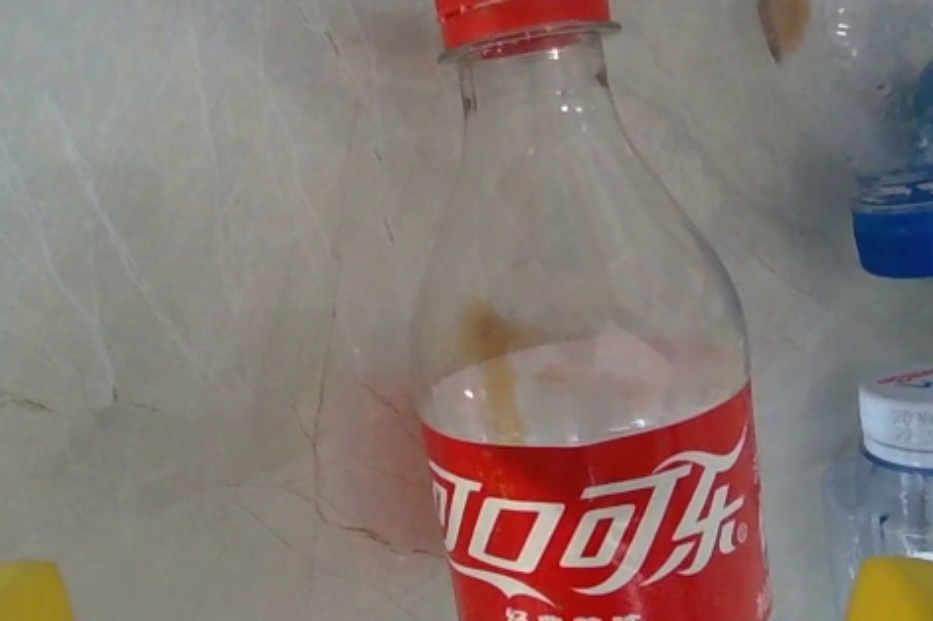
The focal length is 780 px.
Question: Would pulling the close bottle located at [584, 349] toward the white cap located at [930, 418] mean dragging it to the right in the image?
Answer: yes

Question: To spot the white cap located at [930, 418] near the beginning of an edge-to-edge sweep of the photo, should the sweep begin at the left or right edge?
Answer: right

